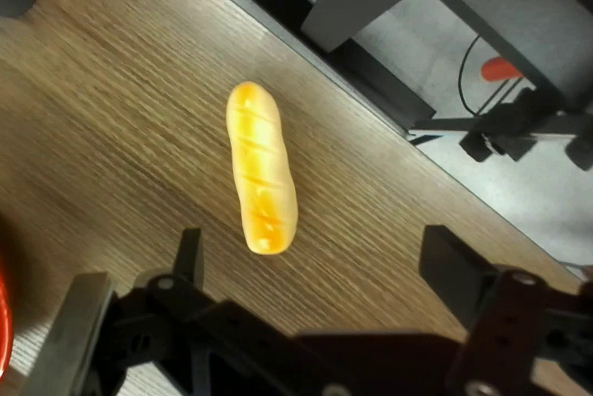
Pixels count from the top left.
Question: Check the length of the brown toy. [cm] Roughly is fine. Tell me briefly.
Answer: 10 centimetres, roughly.

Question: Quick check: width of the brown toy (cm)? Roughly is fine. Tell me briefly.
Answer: About 3 centimetres across.

